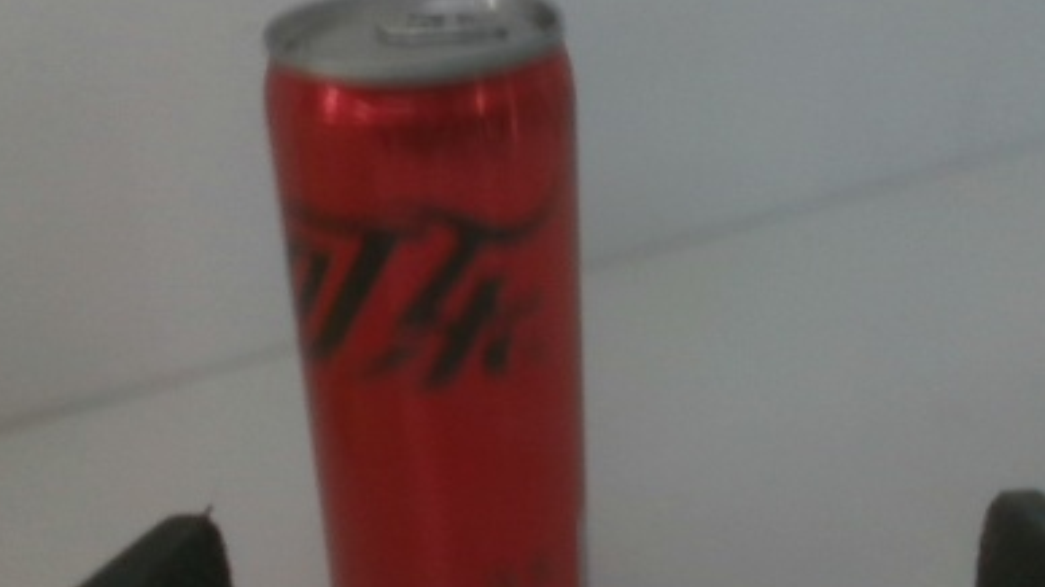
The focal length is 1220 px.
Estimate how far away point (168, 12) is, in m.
0.35
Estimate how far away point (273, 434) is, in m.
0.38
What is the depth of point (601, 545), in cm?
32.9
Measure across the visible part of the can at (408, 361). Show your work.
Real size ~ 5.3 cm
Edge pixels: (306, 373), (577, 343)
Size in the image = sqrt((577 - 306)**2 + (373 - 343)**2) = 273 px
